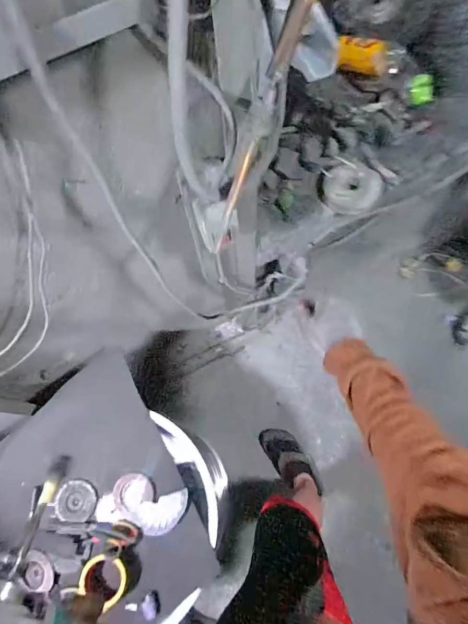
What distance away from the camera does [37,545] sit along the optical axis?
0.778 metres

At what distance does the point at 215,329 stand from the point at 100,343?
15.22 inches

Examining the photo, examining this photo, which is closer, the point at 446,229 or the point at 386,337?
the point at 446,229

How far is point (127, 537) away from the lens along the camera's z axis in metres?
0.786

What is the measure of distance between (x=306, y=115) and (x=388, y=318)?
0.880 meters

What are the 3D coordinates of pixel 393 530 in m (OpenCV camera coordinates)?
(0.159, 0.219, 0.386)

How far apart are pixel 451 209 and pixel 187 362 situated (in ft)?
3.175

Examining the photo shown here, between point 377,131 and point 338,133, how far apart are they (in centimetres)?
7.9

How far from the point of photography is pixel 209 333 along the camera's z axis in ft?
4.166

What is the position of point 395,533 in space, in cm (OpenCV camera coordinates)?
(16.0, 22.0, 38.3)

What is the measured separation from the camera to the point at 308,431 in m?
1.217

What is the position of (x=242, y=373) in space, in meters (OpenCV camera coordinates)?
(0.029, 0.209, 1.297)

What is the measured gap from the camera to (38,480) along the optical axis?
843 mm

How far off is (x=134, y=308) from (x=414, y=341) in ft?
3.205

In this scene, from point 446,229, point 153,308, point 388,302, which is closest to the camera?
point 153,308

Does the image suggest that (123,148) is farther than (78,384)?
No

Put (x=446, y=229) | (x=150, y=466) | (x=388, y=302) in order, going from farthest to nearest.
(x=388, y=302) > (x=446, y=229) > (x=150, y=466)

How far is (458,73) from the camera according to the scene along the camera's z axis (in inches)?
30.13

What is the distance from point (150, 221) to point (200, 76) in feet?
0.884

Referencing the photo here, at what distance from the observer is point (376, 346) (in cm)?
144.0

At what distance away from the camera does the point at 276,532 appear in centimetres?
67.6

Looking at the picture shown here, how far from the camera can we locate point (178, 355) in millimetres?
1226

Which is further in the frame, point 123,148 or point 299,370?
point 299,370
